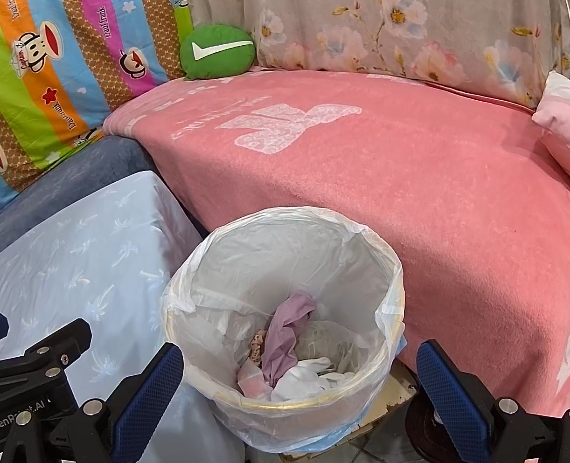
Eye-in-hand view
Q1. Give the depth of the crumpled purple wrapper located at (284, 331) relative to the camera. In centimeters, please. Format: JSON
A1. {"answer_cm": 37.8}

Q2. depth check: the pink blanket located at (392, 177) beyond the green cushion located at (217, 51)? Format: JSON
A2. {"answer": false}

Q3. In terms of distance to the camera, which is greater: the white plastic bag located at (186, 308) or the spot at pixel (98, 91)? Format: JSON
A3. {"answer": "spot at pixel (98, 91)"}

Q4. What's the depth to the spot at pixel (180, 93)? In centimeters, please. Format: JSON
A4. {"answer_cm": 98.2}

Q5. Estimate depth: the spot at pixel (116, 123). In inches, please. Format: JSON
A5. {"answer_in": 37.1}

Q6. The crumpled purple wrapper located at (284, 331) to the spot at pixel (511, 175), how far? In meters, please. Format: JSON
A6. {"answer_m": 0.423}

